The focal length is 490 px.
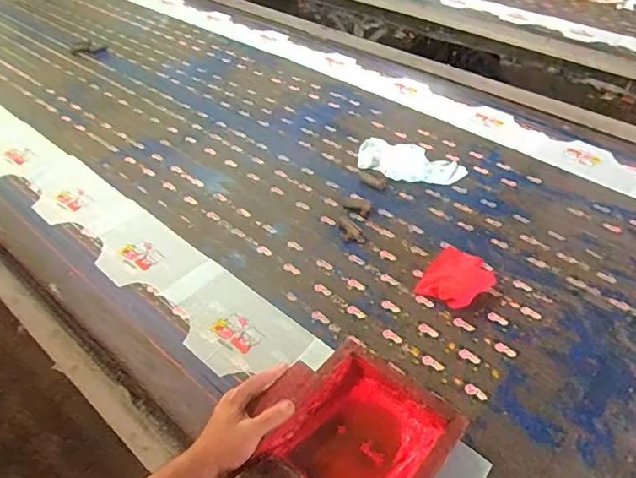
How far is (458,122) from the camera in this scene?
137.6 centimetres

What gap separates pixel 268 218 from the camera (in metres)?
1.044

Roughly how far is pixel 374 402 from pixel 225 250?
1.400ft

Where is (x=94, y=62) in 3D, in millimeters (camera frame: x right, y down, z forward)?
(-731, -579, 1602)

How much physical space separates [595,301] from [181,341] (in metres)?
0.739

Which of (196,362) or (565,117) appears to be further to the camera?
(565,117)

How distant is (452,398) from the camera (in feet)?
2.427

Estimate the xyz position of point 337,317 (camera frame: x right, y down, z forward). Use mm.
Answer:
(35, 138, 853)

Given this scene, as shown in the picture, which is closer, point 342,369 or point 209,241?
point 342,369

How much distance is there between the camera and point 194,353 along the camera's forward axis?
2.657 ft

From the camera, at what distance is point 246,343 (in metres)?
0.815

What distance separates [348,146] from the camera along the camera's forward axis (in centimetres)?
124.6

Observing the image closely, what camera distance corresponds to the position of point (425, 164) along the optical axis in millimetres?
1178

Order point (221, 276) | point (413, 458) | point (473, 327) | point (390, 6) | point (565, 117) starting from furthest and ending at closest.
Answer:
point (390, 6)
point (565, 117)
point (221, 276)
point (473, 327)
point (413, 458)

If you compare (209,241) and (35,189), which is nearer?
(209,241)

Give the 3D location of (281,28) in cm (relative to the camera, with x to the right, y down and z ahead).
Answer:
(-14.3, -81.9, 190.5)

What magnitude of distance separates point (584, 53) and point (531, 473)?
172.2 cm

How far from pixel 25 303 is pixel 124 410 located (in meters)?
0.347

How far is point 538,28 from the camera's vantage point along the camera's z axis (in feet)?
6.304

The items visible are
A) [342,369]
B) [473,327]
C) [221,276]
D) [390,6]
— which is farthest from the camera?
[390,6]

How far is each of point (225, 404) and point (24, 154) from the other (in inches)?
38.05

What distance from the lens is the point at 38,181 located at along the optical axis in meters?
1.267

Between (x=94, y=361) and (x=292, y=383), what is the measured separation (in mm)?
355
